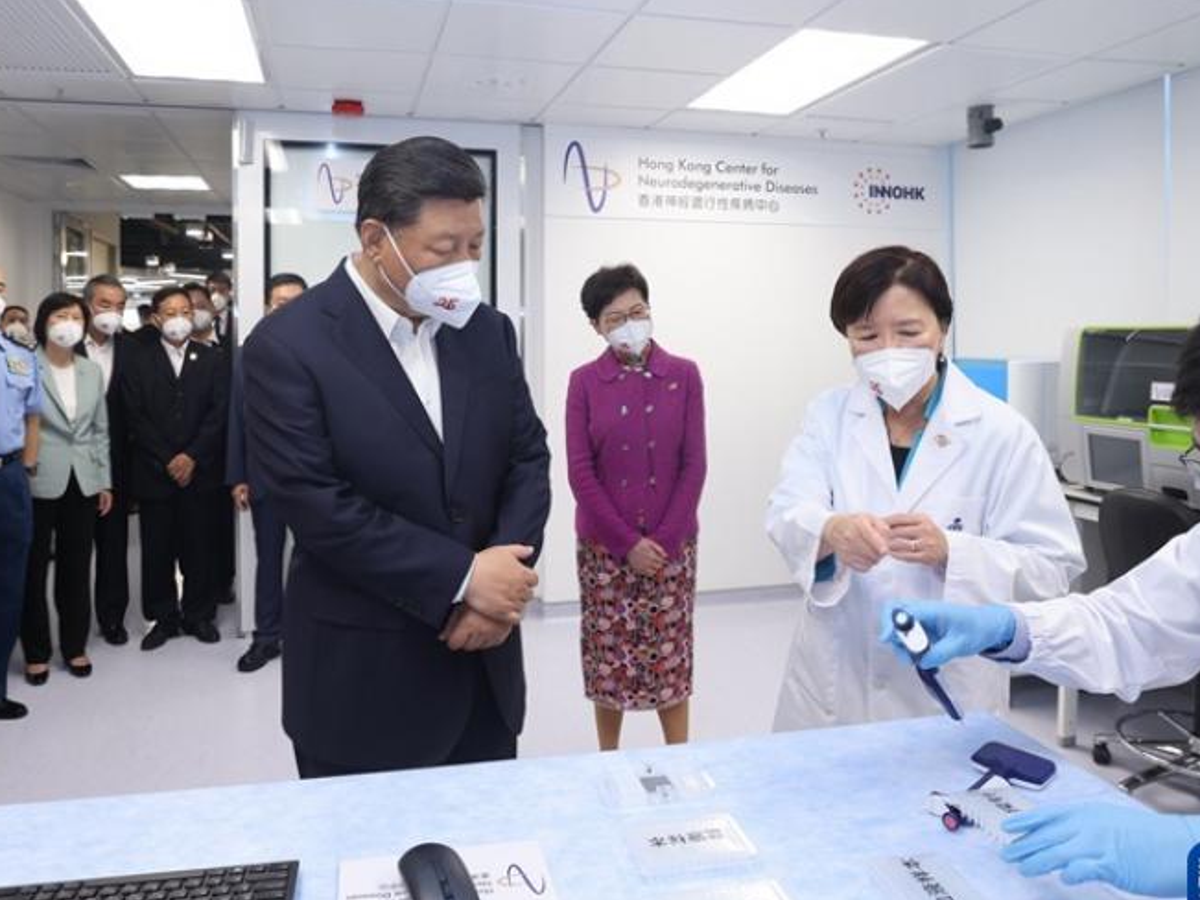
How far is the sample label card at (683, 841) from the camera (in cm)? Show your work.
Edge pixels: (631, 856), (749, 836)
True span ~ 14.1 cm
Apparent span = sqrt((749 - 631)**2 + (856 - 836)**2) = 120 px
Focal length ~ 890 px
Depth = focal length * true span / apparent span = 890 * 14.1 / 120 = 104.6 cm
